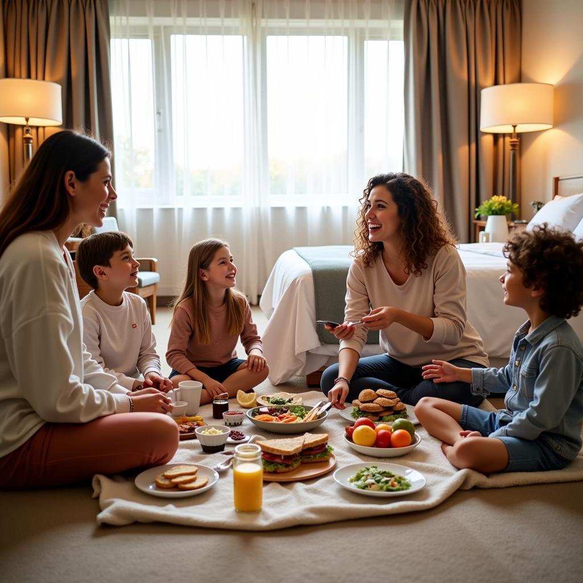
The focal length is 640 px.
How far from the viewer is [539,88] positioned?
16.3 ft

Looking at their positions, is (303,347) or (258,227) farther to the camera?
(258,227)

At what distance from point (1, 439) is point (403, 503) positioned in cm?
105

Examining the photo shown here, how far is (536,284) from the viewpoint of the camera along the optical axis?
1.85m

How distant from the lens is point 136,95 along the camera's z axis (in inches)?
223

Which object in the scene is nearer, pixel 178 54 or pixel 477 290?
pixel 477 290

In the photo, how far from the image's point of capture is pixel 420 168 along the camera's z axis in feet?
18.9

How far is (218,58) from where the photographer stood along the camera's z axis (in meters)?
5.65

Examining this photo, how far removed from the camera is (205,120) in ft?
18.8

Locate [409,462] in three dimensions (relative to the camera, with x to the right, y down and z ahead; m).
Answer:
(0.36, 0.52, 1.96)

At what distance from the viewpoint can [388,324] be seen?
7.62ft

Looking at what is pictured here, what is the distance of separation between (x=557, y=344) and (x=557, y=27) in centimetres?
420

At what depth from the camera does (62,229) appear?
178 centimetres

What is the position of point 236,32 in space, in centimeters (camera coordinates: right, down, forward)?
(-48, -229, 566)

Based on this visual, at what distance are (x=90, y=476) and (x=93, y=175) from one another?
0.85 meters

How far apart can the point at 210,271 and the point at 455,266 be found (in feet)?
3.34

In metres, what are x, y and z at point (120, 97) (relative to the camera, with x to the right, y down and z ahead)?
(-1.50, -1.70, 5.62)

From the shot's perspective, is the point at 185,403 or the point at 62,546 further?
the point at 185,403

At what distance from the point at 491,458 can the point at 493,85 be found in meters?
4.75

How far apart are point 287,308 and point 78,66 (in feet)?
11.5

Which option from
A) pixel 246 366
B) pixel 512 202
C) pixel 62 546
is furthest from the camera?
pixel 512 202

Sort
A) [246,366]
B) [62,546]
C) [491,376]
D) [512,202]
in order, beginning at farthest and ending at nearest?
[512,202] > [246,366] > [491,376] > [62,546]

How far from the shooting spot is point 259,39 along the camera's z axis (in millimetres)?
5680
